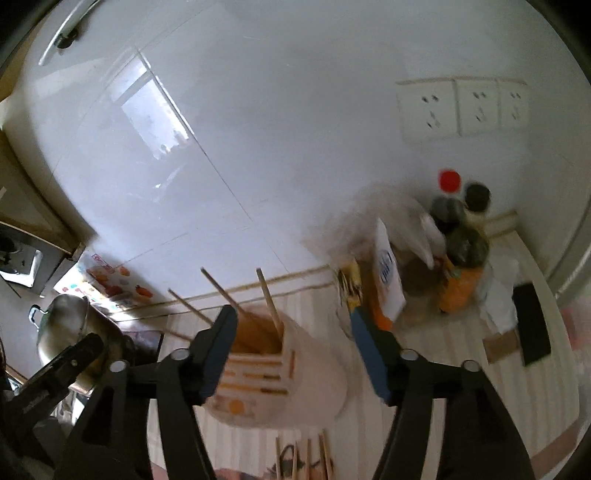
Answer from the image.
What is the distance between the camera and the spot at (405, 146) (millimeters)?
It's about 260 millimeters away.
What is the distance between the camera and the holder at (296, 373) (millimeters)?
It's about 189 millimeters away.
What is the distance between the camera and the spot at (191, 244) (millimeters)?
It's about 407 millimeters away.
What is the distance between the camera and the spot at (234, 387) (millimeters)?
It's about 199 millimeters away.
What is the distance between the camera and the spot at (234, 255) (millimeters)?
It's about 431 millimeters away.
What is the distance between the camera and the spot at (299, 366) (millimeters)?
It's about 193 millimeters away.
